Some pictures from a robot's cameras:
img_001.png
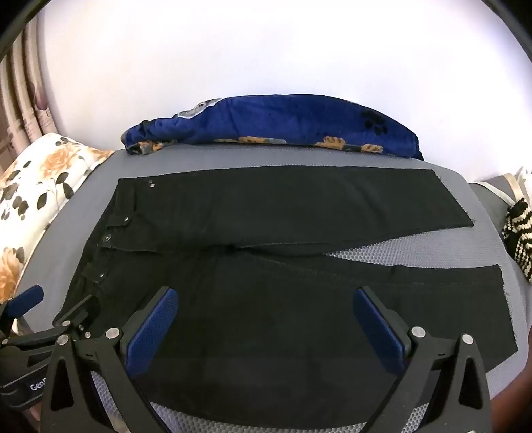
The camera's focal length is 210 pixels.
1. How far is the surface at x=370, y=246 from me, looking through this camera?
27.4 cm
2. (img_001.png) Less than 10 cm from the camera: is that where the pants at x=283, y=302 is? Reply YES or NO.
NO
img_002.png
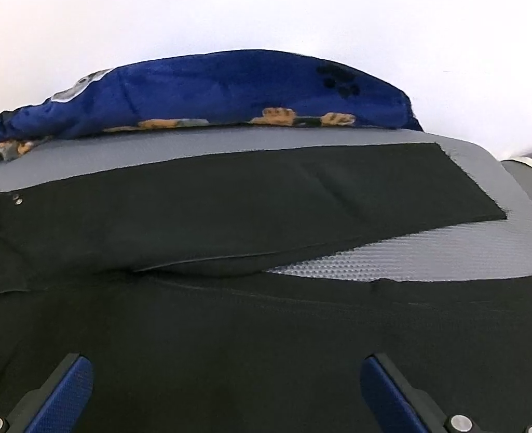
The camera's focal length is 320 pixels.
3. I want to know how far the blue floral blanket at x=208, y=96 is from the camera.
45.6 cm
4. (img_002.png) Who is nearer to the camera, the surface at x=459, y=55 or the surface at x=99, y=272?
The surface at x=99, y=272
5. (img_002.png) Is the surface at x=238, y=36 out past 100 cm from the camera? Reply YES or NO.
NO
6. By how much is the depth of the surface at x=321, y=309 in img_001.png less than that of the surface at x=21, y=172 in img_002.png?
21.3 cm
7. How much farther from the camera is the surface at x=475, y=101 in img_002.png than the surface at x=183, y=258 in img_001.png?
30.5 cm
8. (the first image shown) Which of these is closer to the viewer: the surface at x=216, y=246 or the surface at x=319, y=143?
The surface at x=216, y=246
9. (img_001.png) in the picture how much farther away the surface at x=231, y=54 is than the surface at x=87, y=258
15.4 cm
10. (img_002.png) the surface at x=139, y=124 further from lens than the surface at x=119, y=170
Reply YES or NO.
YES
